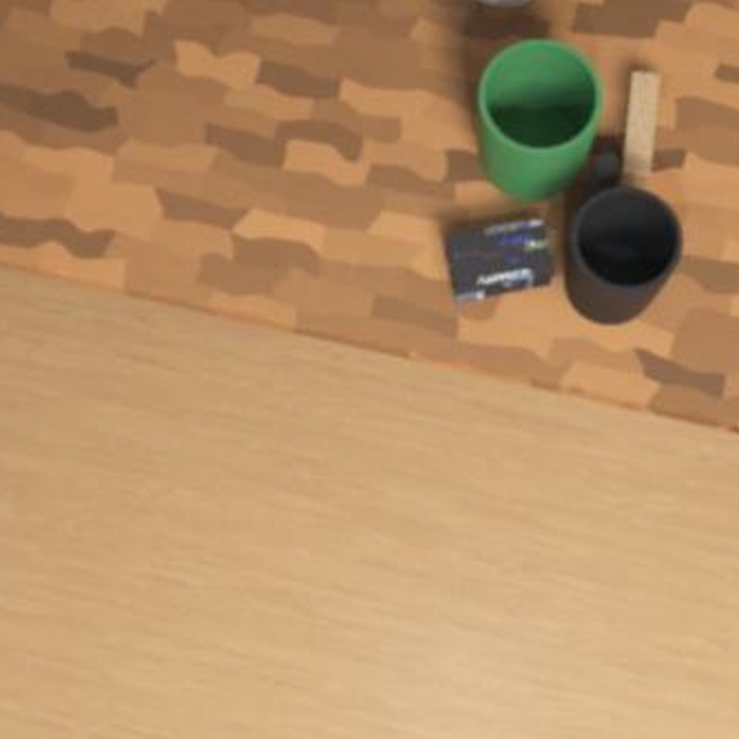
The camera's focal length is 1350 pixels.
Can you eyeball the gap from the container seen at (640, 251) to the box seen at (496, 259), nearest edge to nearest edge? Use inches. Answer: 0.3 in
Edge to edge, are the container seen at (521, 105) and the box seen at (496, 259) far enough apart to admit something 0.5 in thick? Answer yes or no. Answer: yes
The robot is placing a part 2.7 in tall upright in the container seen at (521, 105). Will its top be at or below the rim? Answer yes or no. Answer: yes
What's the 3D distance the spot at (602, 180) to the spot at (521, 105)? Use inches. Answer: 4.7 in
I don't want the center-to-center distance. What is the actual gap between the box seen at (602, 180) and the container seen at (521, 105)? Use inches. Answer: 0.3 in
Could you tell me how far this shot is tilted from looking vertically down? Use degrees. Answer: 14 deg
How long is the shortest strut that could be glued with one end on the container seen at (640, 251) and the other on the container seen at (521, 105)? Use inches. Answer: 1.7 in
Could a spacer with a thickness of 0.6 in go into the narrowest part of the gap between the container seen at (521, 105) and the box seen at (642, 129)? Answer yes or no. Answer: yes
